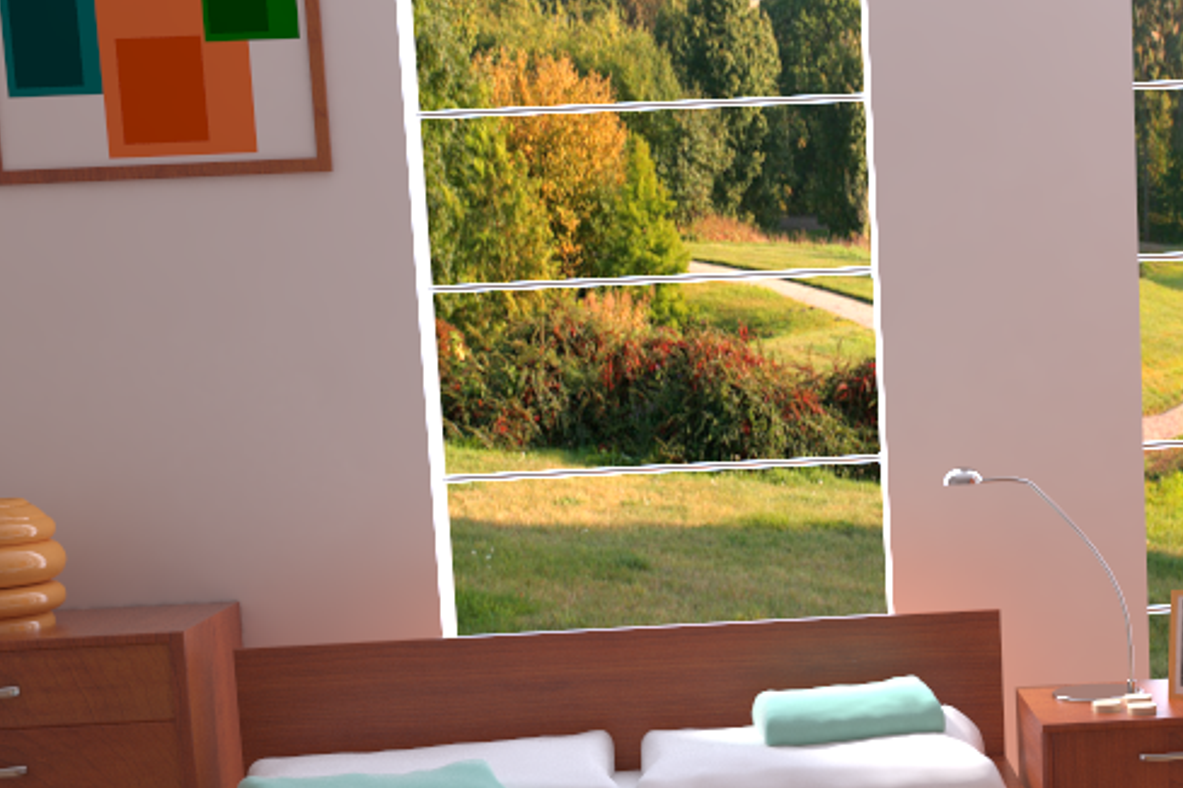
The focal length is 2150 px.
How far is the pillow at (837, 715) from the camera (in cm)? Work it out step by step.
Edges: (754, 724), (942, 704)
Real size ≈ 33.5 cm
Apparent size = √((942 - 754)² + (724 - 704)²) = 189 px
Depth = focal length · real size / apparent size = 2150 · 33.5 / 189 = 381.1 cm
